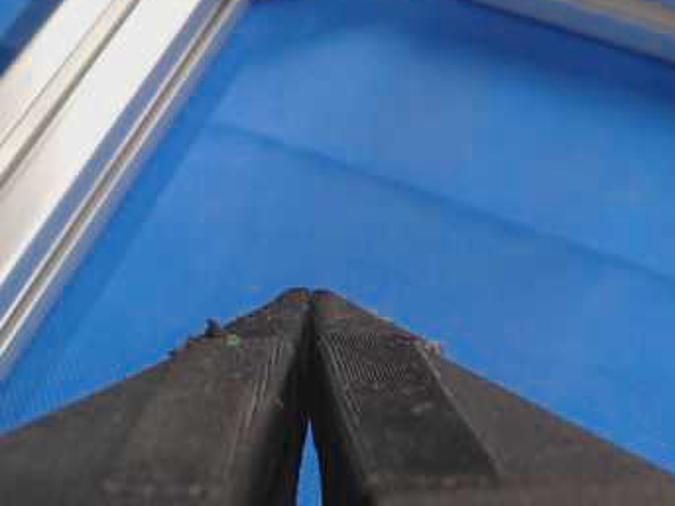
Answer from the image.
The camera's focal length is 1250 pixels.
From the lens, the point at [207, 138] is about 313mm away.
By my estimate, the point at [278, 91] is 326mm from the camera.
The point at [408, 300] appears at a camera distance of 287mm.
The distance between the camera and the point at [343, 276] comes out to 288mm.
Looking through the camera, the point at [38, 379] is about 262mm away.
